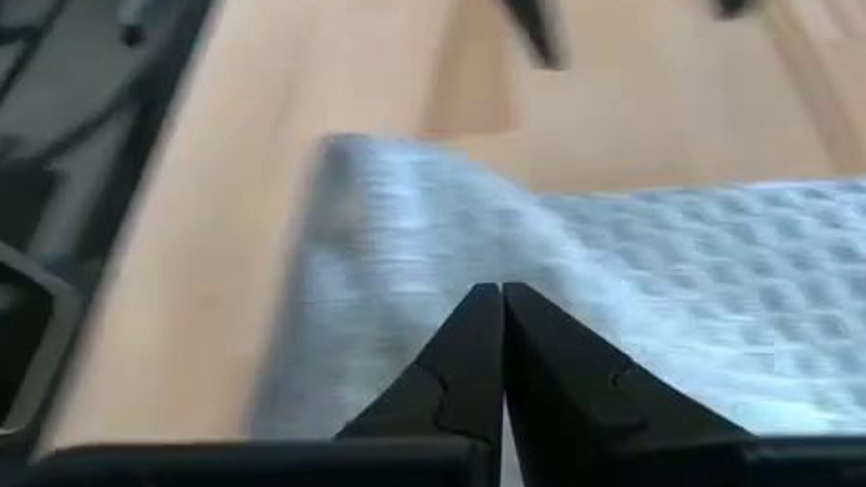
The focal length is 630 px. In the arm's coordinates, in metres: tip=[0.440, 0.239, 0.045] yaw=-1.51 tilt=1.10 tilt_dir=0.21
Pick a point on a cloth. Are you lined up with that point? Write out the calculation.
Cloth: pixel (830, 304)
Spot straight below the gripper: (551, 415)
Gap right in the image ≈ 0.063 m
Gap up in the image ≈ 0.014 m
Image right, in the arm's axes = (cos(yaw), sin(yaw)) = (cos(-1.51), sin(-1.51)) = (0.061, -0.998)
Image up, in the arm's axes = (-sin(yaw), cos(yaw)) = (0.998, 0.061)
Move = gap right × image right + gap up × image up = 0.063 × (0.061, -0.998) + 0.014 × (0.998, 0.061) = (0.018, -0.062) m
Goal = tip + move = (0.440, 0.239) + (0.018, -0.062) = (0.458, 0.177) m
Length of the move = √(0.018² + (-0.062)²) = 0.065 m
Lined up (within 0.02 m)? 0.065 ≥ 0.02, so no
